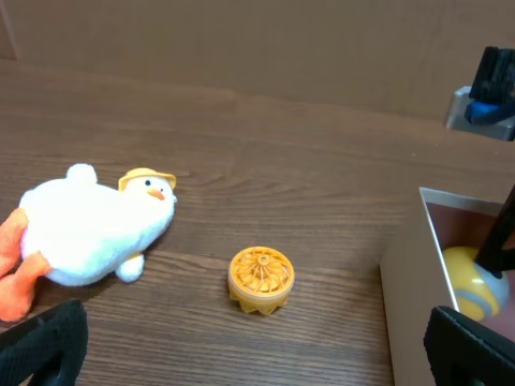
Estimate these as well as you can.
Which is closer: the round yellow lattice toy at 261,268, the white plush duck at 82,228? white plush duck
Give an estimate of the distance between the yellow-and-blue ball at 480,290 and the white plush duck at 82,228. [centimeters] Leave out the unit. 28.3
gripper aperture needed for the round yellow lattice toy at 261,268 in centimeters? Leave out the unit. 4.8
For this image, determine the depth of the yellow-and-blue ball at 480,290. [centimeters] Leave out the unit. 24.8
